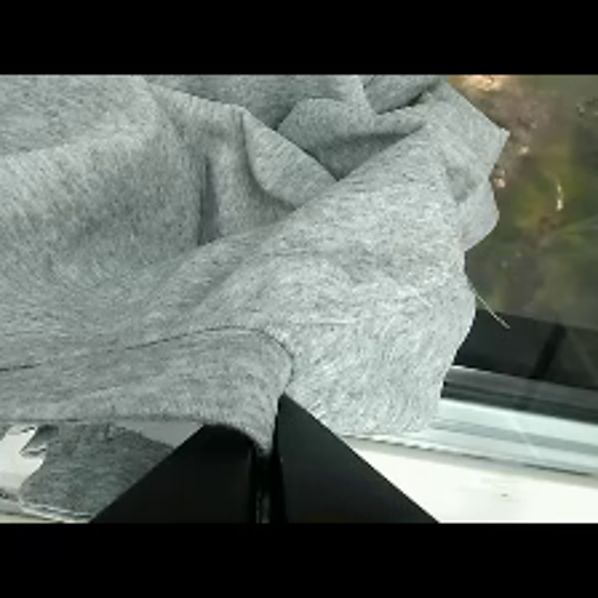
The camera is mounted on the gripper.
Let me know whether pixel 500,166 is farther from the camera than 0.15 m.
Yes
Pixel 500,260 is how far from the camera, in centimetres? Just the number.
38.6
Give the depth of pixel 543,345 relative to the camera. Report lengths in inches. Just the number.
15.8
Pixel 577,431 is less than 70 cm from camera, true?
Yes
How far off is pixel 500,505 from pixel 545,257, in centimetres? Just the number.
17.9
